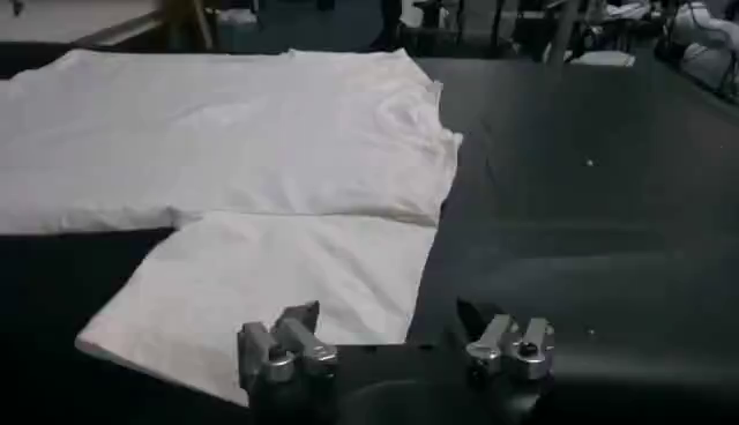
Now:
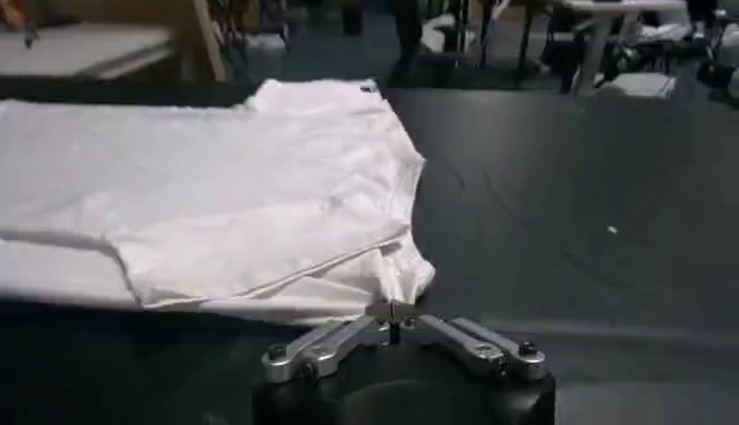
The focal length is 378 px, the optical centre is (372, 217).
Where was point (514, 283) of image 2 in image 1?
[515, 197]
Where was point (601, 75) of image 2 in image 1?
[569, 52]
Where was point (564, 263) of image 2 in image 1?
[550, 184]
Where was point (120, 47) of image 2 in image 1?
[114, 16]
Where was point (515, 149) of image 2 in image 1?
[506, 106]
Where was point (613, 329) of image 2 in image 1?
[587, 223]
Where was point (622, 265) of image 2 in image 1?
[593, 185]
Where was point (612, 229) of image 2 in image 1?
[589, 161]
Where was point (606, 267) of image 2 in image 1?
[581, 186]
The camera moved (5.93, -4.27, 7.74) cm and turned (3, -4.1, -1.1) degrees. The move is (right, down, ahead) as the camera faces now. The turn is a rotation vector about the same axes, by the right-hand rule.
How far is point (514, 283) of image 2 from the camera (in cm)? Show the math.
In image 1: (515, 197)
Lens distortion: small
Without the rotation = (515, 197) rotated by (-3, 4.1, 1.1) degrees = (547, 220)
Parallax in y = 220 - 283 = -63 px
Pixels from centre = 220 - 217 = 3 px
Depth = (focal length × move down - pixels from centre × move ahead) / parallax = (378 × (-4.27) - 3 × 7.74) / (-63) = (-1614.06 - 23.22) / (-63) = -1637.28 / (-63) = 26.0 cm
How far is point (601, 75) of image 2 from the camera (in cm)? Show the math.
In image 1: (569, 52)
Lens distortion: small
Without the rotation = (569, 52) rotated by (-3, 4.1, 1.1) degrees = (603, 73)
Parallax in x = 603 - 601 = 2 px, too small to triangulate
Depth by eye ≈ 164.8 cm
